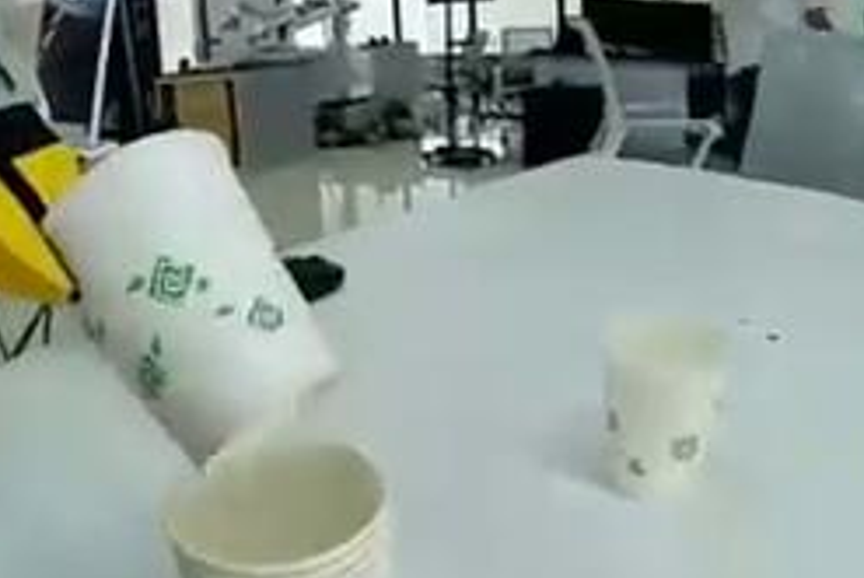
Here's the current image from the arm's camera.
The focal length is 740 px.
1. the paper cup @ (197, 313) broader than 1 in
yes
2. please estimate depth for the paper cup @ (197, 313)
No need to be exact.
19 cm
